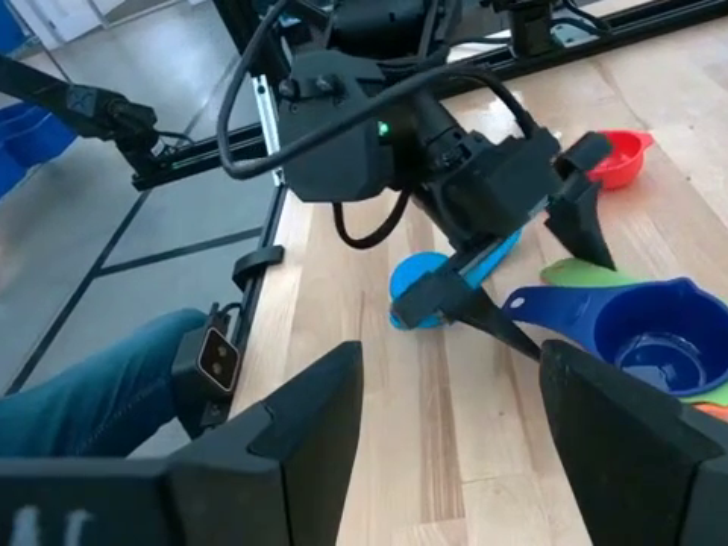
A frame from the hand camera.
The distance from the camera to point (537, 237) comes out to 420 millimetres.
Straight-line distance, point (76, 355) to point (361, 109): 2120 millimetres.
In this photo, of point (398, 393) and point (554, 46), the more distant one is point (554, 46).
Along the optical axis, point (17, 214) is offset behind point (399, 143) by 3072 millimetres.
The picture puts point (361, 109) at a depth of 232 millimetres.
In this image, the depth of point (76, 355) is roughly 1993 millimetres.
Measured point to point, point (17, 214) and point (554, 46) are 3699 millimetres apart.
